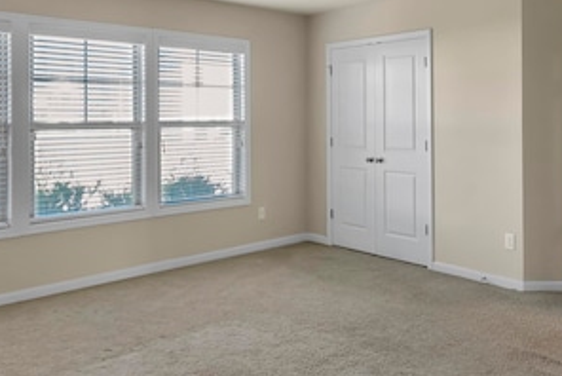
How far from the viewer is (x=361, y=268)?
5.58 metres

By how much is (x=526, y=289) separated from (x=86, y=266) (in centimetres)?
354

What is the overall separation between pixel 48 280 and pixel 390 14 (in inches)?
148

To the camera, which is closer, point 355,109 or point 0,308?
point 0,308

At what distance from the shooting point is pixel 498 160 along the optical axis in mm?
4836

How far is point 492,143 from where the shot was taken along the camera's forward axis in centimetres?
487

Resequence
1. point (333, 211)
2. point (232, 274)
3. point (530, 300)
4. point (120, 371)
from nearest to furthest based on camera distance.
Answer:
1. point (120, 371)
2. point (530, 300)
3. point (232, 274)
4. point (333, 211)

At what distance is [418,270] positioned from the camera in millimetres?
5459

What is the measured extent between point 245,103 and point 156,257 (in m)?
1.73

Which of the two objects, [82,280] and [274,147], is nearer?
[82,280]

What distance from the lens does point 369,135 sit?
5988 millimetres

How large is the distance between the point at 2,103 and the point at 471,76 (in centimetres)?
372

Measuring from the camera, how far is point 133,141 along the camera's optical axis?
5443mm

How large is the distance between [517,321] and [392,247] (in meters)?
1.93

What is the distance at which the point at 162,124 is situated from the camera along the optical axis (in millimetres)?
5606

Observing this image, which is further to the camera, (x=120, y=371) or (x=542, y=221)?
(x=542, y=221)

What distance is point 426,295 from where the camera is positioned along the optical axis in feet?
15.5

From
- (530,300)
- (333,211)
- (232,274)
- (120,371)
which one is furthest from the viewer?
(333,211)

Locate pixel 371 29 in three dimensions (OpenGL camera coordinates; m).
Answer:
(0.90, 1.58, -5.83)

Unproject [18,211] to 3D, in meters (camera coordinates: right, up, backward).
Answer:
(-1.96, -0.15, -4.84)

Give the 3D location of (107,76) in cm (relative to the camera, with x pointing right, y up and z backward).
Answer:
(-146, 96, -523)

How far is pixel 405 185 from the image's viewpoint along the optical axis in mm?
5689

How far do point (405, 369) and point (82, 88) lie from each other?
339 centimetres
